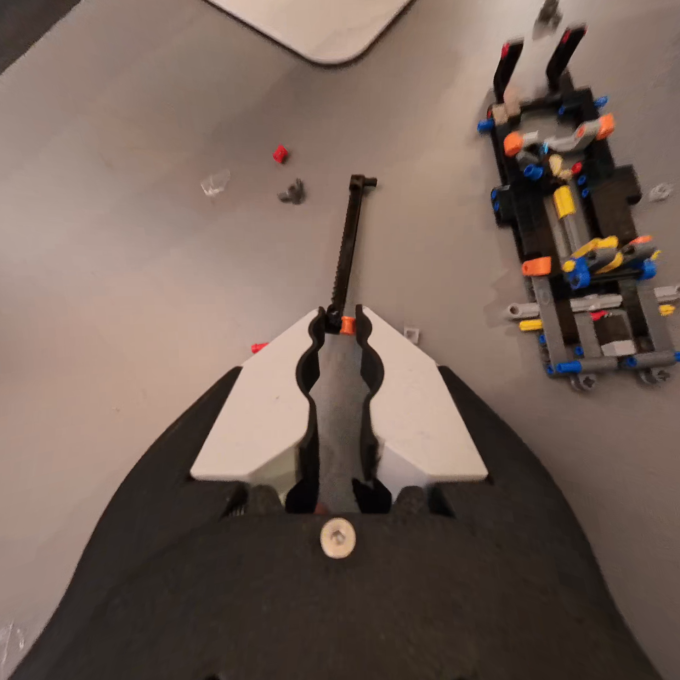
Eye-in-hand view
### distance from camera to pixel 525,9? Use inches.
7.8 in from the camera.

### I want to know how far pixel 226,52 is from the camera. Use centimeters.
The depth is 21.0 cm.

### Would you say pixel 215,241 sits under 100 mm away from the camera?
nope

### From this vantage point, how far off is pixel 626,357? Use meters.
About 0.139 m from the camera.

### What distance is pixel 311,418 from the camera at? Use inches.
Close to 3.0 in.

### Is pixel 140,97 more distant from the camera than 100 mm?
yep

